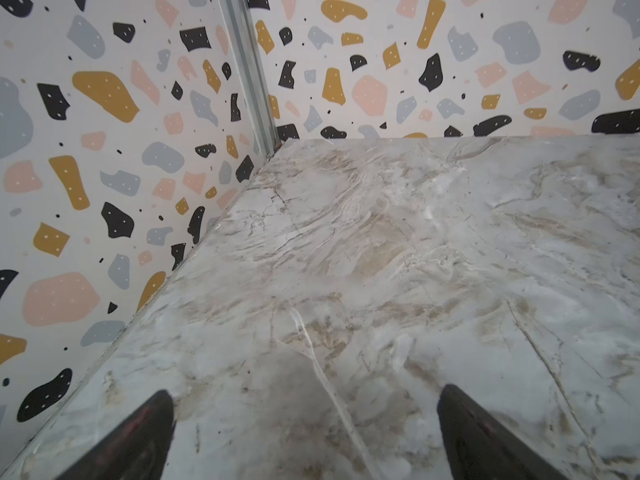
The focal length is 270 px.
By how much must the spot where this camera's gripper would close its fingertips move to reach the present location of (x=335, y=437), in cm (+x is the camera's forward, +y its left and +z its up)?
(8.0, -1.6, -6.6)

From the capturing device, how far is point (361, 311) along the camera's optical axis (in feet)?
0.775

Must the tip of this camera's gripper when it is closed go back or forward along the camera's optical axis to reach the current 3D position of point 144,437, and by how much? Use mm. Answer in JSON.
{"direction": "back", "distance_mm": 19}

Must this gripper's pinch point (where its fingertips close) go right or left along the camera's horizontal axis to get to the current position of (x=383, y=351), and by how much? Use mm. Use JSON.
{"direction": "right", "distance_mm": 55}

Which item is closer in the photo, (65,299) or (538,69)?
(65,299)

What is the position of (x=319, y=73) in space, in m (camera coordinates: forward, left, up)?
(0.458, 0.004, 0.257)

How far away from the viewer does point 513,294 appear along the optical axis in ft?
0.753

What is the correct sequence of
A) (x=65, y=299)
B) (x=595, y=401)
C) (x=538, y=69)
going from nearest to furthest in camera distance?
(x=595, y=401) < (x=65, y=299) < (x=538, y=69)

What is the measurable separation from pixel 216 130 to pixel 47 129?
0.734ft

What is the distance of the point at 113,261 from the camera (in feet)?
0.982

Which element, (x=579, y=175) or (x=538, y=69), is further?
(x=538, y=69)

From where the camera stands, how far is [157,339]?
0.242m

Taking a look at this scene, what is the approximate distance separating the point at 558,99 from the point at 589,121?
51mm

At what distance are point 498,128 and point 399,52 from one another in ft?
0.602

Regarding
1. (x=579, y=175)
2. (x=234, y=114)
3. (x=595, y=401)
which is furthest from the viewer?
(x=234, y=114)

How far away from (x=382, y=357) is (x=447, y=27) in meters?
0.407

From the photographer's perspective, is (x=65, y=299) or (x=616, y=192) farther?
(x=616, y=192)

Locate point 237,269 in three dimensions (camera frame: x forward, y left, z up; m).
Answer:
(0.294, 0.093, -0.031)

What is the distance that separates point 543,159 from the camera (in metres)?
0.358

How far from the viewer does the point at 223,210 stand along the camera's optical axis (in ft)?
1.517

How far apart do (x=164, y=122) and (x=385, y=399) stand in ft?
1.269

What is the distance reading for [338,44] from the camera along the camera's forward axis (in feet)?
1.400

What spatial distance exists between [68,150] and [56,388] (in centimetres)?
22.5

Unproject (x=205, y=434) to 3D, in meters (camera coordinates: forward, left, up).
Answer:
(0.181, 0.082, -0.129)

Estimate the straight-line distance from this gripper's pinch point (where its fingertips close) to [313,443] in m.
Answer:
0.105

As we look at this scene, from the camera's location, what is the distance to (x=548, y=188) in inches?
12.54

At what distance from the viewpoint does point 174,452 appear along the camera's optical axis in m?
0.176
